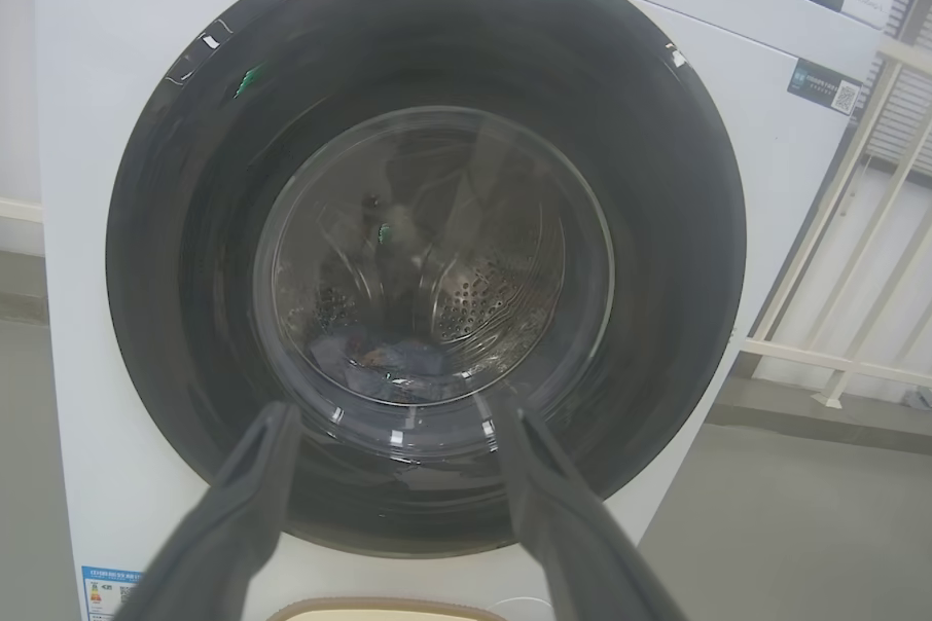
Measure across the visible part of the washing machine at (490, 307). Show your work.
Physical span ≈ 60.2 cm
Endpoints: (50, 307), (758, 307)
Span in the image = 758 - 50 = 708 px
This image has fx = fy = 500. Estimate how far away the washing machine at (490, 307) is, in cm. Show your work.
Distance = focal length · physical span / span in the image = 500 · 60.2 / 708 = 42.5 cm
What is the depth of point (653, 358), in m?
0.426
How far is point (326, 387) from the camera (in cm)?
47.1
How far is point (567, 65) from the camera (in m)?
0.327
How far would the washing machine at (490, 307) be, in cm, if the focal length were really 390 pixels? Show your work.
Distance = focal length · physical span / span in the image = 390 · 60.2 / 708 = 33.2 cm
